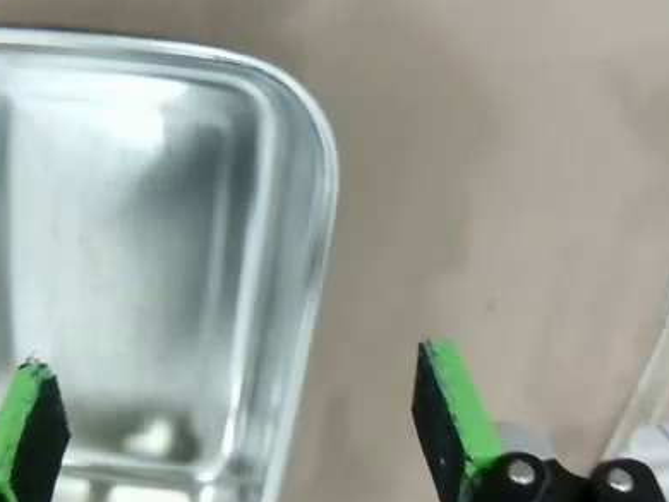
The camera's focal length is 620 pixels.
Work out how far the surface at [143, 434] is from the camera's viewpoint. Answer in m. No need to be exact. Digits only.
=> 0.24
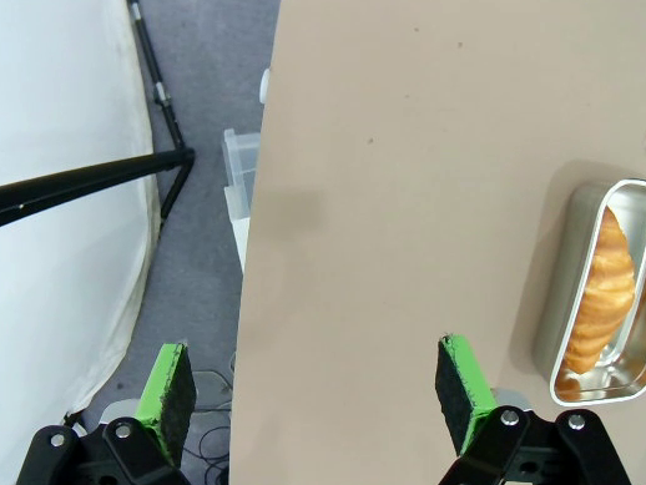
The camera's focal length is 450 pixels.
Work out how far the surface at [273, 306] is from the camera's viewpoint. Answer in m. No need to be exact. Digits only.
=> 0.33
